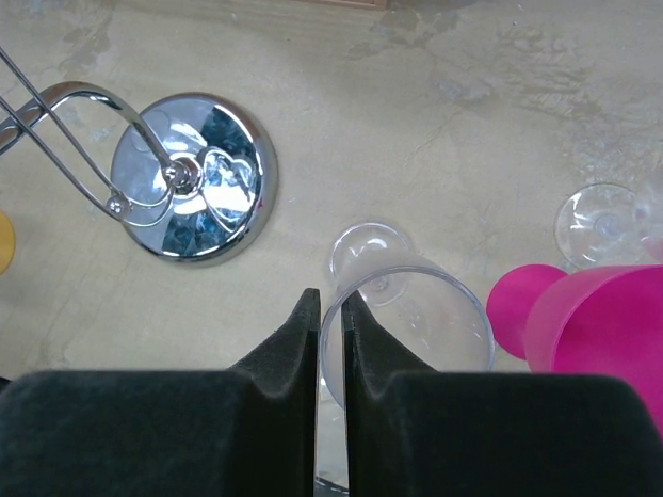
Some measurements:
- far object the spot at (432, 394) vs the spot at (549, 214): The spot at (549, 214)
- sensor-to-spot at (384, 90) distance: 34 cm
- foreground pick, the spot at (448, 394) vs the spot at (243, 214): The spot at (448, 394)
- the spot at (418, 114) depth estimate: 33 cm
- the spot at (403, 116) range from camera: 34 cm
